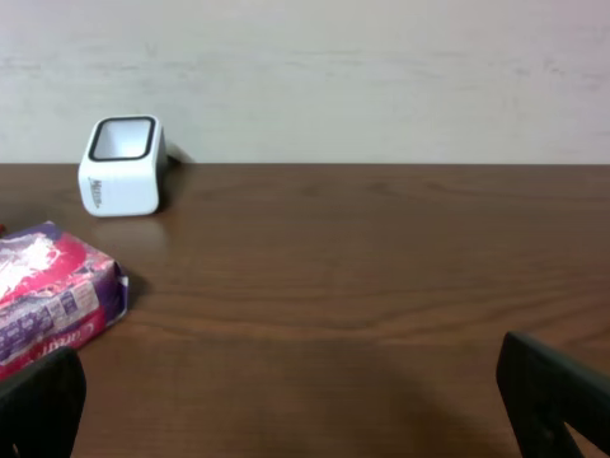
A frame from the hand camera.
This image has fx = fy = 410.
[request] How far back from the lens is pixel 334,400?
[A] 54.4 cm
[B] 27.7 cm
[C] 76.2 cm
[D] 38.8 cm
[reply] [B] 27.7 cm
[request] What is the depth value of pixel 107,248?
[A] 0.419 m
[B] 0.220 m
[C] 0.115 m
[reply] [A] 0.419 m
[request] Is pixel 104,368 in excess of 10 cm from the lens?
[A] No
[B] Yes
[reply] [B] Yes
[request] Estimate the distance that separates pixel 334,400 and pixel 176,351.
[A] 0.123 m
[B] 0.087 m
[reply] [A] 0.123 m
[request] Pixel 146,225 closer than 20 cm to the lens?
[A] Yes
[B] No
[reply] [B] No
